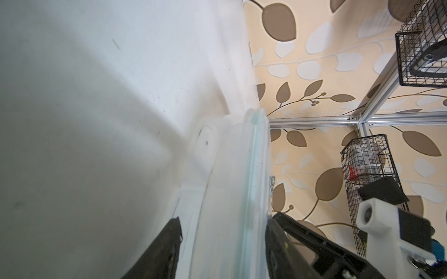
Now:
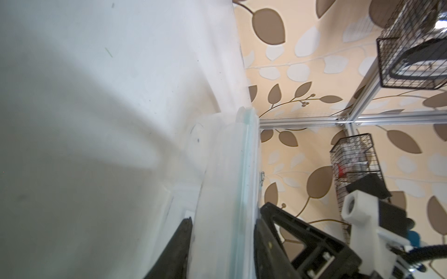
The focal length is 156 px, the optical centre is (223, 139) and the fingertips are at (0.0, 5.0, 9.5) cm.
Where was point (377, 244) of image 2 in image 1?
[399, 259]
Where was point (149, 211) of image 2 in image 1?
[156, 213]
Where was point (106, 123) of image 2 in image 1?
[113, 121]
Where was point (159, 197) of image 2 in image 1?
[166, 198]
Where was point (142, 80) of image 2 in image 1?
[151, 76]
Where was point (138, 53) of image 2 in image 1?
[147, 46]
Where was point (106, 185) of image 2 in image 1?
[113, 187]
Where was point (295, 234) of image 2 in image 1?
[309, 246]
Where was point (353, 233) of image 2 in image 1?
[370, 243]
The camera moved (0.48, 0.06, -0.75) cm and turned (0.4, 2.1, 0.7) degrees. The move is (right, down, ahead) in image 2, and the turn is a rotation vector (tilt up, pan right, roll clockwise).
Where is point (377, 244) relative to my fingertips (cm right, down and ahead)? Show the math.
Same point in image 1: (399, 259)
Lens distortion: small
Without the rotation = (399, 259) rotated by (-0.4, -2.1, -0.7) degrees = (389, 254)
Disparity in x = 389 - 377 = 12 px
Pixels from centre = 389 - 223 = 166 px
Depth = (focal length * move right - pixels from centre * move ahead) / disparity = (156 * 0.48 - 166 * (-0.75)) / 12 = (74.88 - (-124.5)) / 12 = 199.38 / 12 = 16.6 cm
Right of the camera ~ 16.4 cm
Down from the camera ~ 10.5 cm
From the fingertips = (right, down, depth) - fingertips = (16.4, 10.5, 16.6) - (0.0, 5.0, 9.5) = (16.4, 5.5, 7.1) cm
If I closed now, would that point be between the fingertips? no
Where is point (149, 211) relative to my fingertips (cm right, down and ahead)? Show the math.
Same point in image 1: (156, 213)
Lens distortion: small
Without the rotation = (156, 213) rotated by (-0.4, -2.1, -0.7) degrees = (150, 216)
Disparity in y = 216 - 211 = 5 px, too small to triangulate
Estimated depth ~ 11.0 cm
Right of the camera ~ -5.2 cm
Down from the camera ~ 4.8 cm
From the fingertips = (right, down, depth) - fingertips = (-5.2, 4.8, 11.0) - (0.0, 5.0, 9.5) = (-5.2, -0.2, 1.5) cm
If I closed now, would that point be between the fingertips? no
